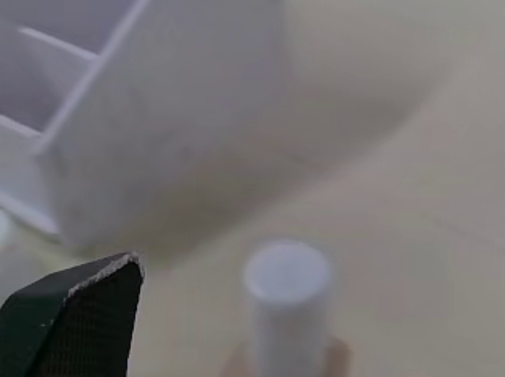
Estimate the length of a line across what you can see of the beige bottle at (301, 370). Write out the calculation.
Physical size ≈ 3.7 cm
Opposite edges: (230, 362), (345, 375)
Apparent size = √((345 - 230)² + (375 - 362)²) = 116 px
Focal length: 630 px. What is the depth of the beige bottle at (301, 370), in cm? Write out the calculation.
Distance from the camera = focal length × physical size / apparent size = 630 × 3.7 / 116 = 20.1 cm
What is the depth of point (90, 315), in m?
0.078
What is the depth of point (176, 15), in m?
0.303
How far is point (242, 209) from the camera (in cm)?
33.9
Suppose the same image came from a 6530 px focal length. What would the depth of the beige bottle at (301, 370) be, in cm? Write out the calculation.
Distance from the camera = focal length × physical size / apparent size = 6530 × 3.7 / 116 = 208.3 cm
